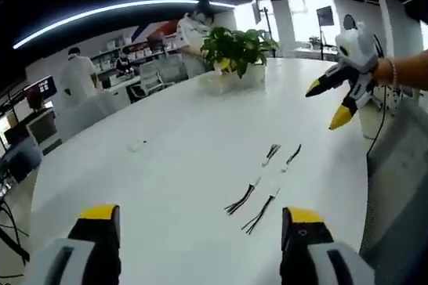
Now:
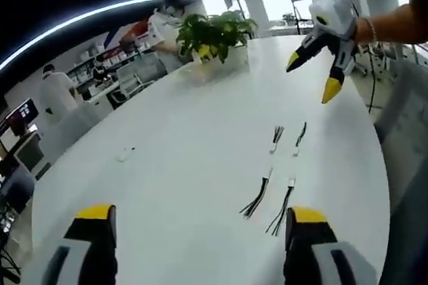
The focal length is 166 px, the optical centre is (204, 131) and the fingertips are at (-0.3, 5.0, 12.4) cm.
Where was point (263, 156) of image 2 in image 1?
[254, 167]
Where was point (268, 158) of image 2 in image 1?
[259, 169]
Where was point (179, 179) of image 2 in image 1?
[180, 174]
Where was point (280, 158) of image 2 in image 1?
[269, 171]
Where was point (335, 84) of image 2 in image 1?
[344, 112]
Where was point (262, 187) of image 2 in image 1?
[247, 192]
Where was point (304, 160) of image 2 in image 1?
[290, 177]
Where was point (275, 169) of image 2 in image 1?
[262, 180]
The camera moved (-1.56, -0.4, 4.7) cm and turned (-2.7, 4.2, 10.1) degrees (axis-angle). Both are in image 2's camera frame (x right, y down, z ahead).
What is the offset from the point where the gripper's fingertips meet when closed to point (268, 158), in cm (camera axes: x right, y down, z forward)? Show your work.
Same point in image 1: (259, 169)
Lens distortion: small
With the camera's turn undone = (259, 169) rotated by (2.7, -4.2, -10.1) degrees = (250, 151)
Disparity in x = 250 - 268 = -18 px
Pixels from centre = 250 - 204 = 46 px
Depth = (focal length * move right - pixels from centre * move ahead) / disparity = (166 * (-1.56) - 46 * 4.7) / (-18) = (-258.96 - 216.2) / (-18) = -475.16 / (-18) = 26.4 cm
Right of the camera: about 10.8 cm
Down from the camera: about 4.6 cm
Offset = (right, down, depth) - fingertips = (10.8, 4.6, 26.4) - (-0.3, 5.0, 12.4) = (11.1, -0.4, 14.0) cm
If I closed now, would that point be between the fingertips? no
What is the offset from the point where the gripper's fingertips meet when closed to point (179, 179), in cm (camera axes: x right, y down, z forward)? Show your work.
Same point in image 1: (180, 174)
Lens distortion: small
With the camera's turn undone = (180, 174) rotated by (2.7, -4.2, -10.1) degrees = (175, 171)
Disparity in y = 171 - 179 = -8 px, too small to triangulate
Estimated depth: about 29.9 cm
Right of the camera: about -4.8 cm
Down from the camera: about 9.0 cm
Offset = (right, down, depth) - fingertips = (-4.8, 9.0, 29.9) - (-0.3, 5.0, 12.4) = (-4.5, 4.0, 17.5) cm
If I closed now, would that point be between the fingertips? no
